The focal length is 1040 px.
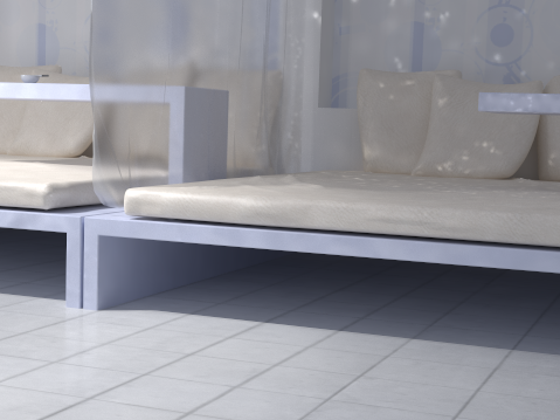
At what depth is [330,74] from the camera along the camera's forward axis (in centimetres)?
529

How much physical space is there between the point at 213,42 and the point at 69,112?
159 cm

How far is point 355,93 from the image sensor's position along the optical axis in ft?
17.3

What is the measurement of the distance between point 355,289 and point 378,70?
1.47 metres

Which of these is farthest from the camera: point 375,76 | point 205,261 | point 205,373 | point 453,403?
point 375,76

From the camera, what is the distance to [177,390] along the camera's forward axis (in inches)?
93.9

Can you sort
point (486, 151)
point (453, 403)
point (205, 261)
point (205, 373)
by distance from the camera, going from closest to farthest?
point (453, 403)
point (205, 373)
point (205, 261)
point (486, 151)

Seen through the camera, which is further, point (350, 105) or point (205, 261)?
point (350, 105)

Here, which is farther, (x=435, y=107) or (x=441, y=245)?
(x=435, y=107)

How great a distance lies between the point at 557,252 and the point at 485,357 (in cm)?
35

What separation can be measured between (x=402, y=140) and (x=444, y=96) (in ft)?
0.95

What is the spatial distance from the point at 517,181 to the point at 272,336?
70.7 inches

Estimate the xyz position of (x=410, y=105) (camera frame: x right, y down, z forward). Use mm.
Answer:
(616, -489, 4890)

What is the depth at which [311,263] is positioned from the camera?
462 centimetres

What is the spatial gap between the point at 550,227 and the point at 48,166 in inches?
86.8

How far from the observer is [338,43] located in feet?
17.4

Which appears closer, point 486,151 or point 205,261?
point 205,261

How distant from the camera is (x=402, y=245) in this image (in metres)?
2.94

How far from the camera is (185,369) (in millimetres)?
2588

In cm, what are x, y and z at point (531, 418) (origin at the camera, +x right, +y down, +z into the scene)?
(55, 45, 225)

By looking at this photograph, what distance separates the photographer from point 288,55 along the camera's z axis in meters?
4.92

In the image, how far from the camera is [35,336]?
115 inches

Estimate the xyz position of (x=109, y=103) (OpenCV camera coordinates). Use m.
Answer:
(-0.57, -0.35, 3.47)
